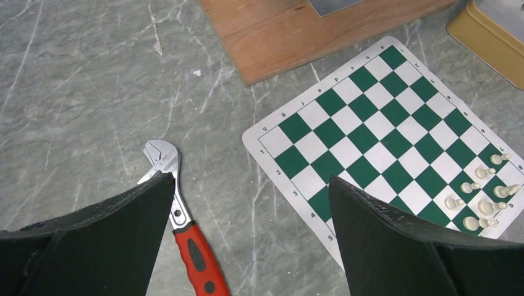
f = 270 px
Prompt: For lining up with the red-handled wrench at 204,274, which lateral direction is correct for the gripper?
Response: Left

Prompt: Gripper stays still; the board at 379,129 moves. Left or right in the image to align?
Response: Left

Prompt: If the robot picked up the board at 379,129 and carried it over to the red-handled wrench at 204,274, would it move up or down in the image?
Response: Down

